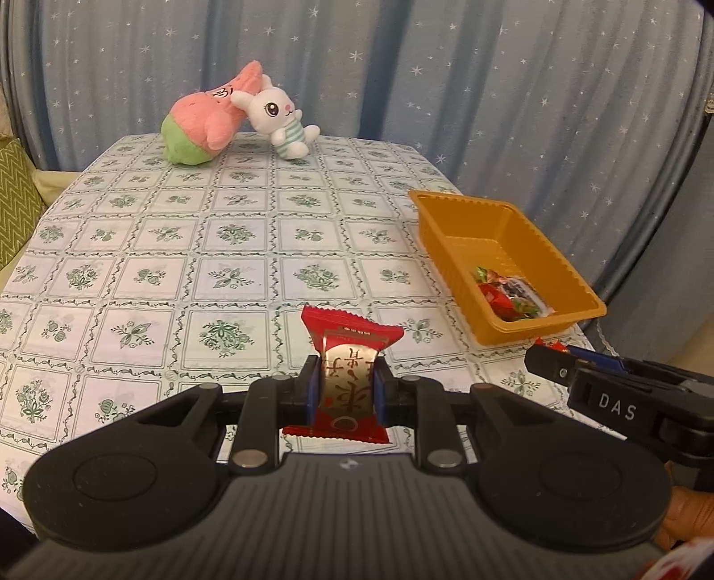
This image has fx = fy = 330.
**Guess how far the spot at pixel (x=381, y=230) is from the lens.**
510 mm.

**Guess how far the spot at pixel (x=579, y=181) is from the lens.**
981 mm.

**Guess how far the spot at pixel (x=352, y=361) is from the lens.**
138 mm.

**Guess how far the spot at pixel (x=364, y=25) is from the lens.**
636 mm.

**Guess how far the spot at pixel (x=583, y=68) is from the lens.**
649 mm.

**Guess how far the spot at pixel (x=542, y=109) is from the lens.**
767 mm.

